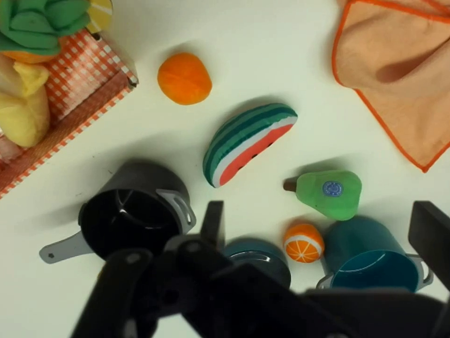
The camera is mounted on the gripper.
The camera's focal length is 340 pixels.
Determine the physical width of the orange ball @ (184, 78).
5.2 cm
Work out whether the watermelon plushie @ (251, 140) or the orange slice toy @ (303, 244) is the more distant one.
The orange slice toy
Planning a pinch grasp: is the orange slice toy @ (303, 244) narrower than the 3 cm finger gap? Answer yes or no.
No
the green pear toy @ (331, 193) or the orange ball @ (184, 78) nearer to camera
The orange ball
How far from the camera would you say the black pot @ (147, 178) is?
39.0 cm
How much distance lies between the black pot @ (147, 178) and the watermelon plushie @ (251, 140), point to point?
12.5 cm
